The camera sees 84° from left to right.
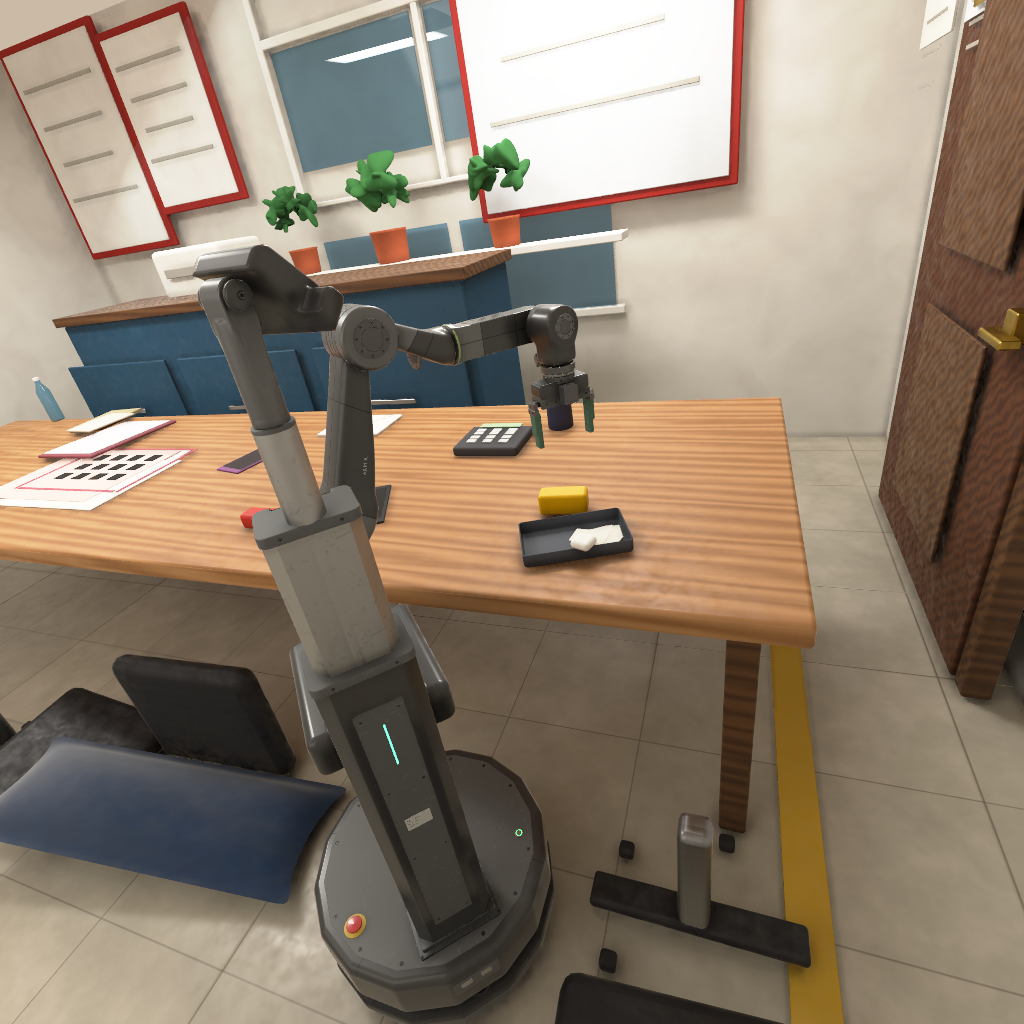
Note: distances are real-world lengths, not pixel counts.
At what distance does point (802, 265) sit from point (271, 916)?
3656 mm

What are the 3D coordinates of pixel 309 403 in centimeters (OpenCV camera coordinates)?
(-106.3, -57.0, 297.9)

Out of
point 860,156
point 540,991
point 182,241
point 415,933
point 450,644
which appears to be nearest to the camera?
point 415,933

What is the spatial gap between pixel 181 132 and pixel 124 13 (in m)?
0.72

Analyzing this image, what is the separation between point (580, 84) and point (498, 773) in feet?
10.68

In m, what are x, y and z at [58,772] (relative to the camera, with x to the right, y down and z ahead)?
(-1.422, 0.817, 1.779)

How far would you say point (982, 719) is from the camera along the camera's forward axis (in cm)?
170.6

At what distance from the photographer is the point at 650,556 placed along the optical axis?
1298 millimetres

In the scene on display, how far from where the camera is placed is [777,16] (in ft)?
8.67

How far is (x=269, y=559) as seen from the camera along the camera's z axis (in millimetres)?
736

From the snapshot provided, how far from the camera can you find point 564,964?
1325 mm

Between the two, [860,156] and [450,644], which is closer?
[450,644]

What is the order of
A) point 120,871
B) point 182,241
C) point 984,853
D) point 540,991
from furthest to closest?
point 182,241
point 120,871
point 984,853
point 540,991

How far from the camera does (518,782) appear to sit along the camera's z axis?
1.48m

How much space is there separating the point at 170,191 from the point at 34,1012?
4.55 metres

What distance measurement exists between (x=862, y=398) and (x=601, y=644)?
2.35 meters

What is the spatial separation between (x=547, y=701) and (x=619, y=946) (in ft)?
2.54

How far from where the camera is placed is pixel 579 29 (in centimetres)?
281.8

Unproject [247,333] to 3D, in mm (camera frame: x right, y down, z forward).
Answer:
(-290, -196, 623)

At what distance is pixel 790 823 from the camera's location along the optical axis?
151.9 centimetres

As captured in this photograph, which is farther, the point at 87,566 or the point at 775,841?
the point at 87,566

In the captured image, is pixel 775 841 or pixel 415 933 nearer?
pixel 415 933

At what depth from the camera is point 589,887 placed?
1462 mm
